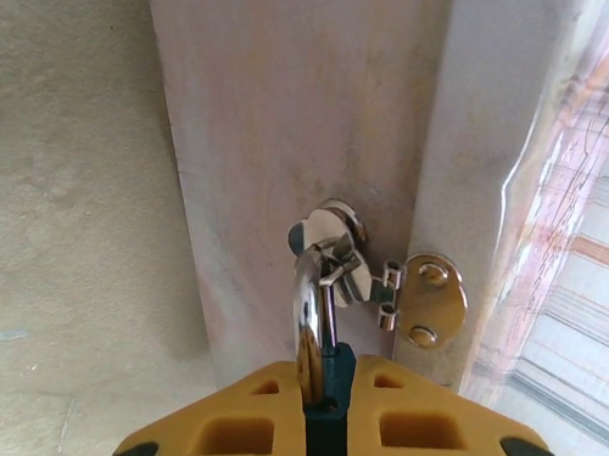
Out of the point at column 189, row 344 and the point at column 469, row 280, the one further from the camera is the point at column 189, row 344.
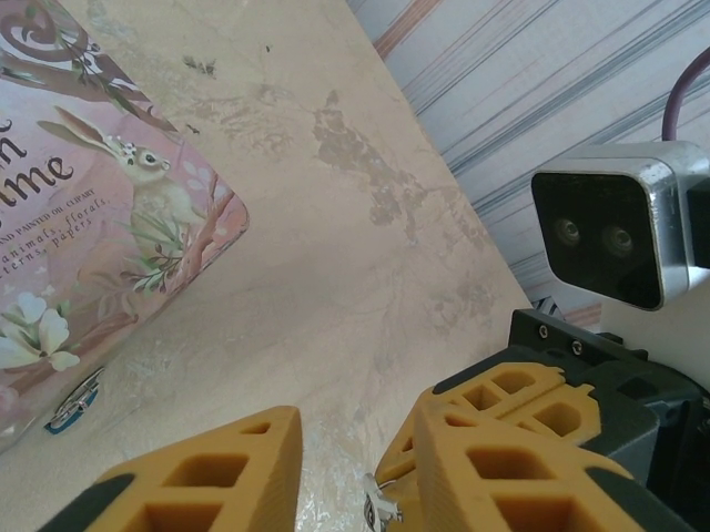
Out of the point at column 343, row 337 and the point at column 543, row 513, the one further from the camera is the point at column 343, row 337.
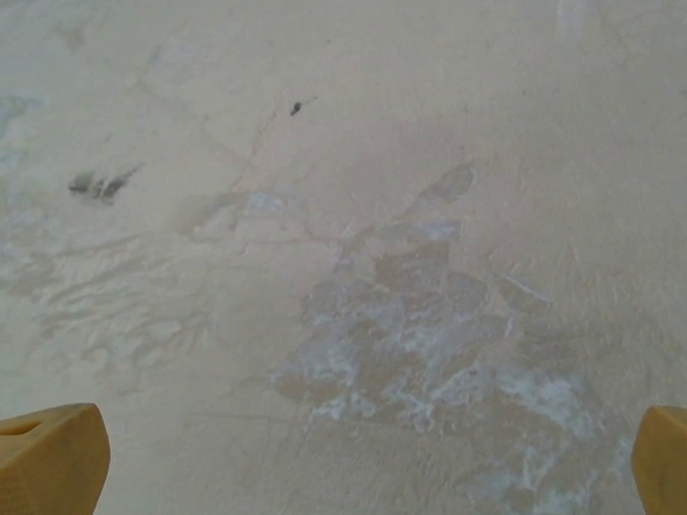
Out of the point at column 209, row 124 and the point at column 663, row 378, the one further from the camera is the point at column 209, row 124.
